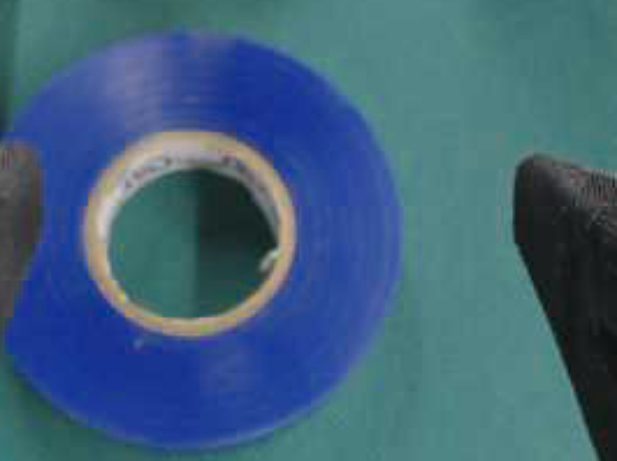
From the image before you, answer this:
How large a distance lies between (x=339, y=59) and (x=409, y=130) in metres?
0.02

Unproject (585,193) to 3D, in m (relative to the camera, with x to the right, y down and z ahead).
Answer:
(0.025, -0.003, 0.135)

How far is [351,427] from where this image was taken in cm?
26.9

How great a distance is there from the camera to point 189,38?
0.870 ft

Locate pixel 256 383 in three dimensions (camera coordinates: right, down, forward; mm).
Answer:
(-9, 26, 252)

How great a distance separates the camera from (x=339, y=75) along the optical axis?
0.28m

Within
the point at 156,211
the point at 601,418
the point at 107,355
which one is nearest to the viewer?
the point at 601,418

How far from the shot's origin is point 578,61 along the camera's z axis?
0.29m

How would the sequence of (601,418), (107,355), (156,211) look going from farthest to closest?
(156,211)
(107,355)
(601,418)

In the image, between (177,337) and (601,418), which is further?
(177,337)

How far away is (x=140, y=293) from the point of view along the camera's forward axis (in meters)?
0.27

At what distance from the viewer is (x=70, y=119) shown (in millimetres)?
261

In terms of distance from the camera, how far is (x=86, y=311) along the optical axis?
10.00 inches

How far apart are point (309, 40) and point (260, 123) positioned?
3.0 centimetres

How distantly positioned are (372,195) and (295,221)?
14mm

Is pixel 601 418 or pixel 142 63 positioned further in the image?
pixel 142 63

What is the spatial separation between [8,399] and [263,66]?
7.5 cm

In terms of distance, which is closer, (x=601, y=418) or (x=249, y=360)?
(x=601, y=418)

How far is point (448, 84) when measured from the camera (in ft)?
0.94

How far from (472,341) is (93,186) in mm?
75

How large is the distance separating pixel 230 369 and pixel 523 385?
0.06 metres

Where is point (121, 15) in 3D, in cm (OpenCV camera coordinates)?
(-3.6, -4.2, 28.4)

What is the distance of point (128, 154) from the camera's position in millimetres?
261
